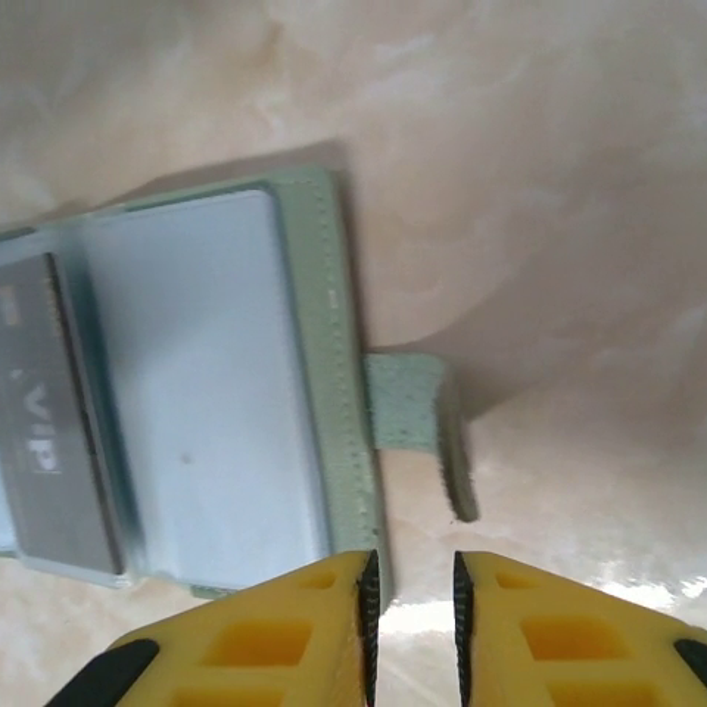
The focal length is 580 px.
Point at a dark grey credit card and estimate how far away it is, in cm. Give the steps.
Location: (22, 332)
Edges: (5, 266), (77, 567)
Size in pixels = sqrt((77 - 5)^2 + (567 - 266)^2) = 309 px
Real size ≈ 8.7 cm
Distance from the camera = focal length * real size / size in pixels = 580 * 8.7 / 309 = 16.3 cm
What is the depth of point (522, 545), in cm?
12.2
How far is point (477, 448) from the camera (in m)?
0.123
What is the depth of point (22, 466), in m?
0.167
